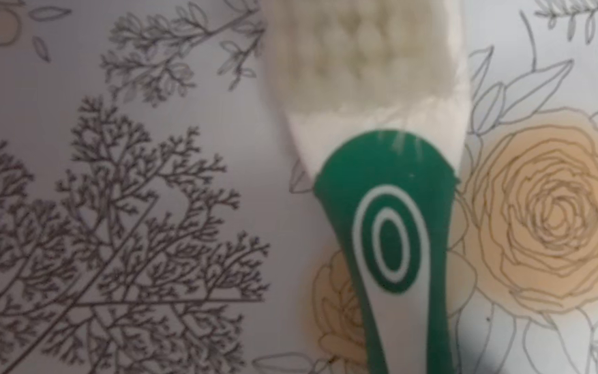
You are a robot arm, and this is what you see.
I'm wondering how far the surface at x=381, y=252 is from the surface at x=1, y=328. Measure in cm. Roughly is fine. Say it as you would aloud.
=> Eight centimetres
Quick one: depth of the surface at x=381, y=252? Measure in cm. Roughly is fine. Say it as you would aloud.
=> Nine centimetres
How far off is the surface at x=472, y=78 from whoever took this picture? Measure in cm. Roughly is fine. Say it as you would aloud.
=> Nine centimetres
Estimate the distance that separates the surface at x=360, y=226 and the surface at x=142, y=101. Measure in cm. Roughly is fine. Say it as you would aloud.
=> Five centimetres
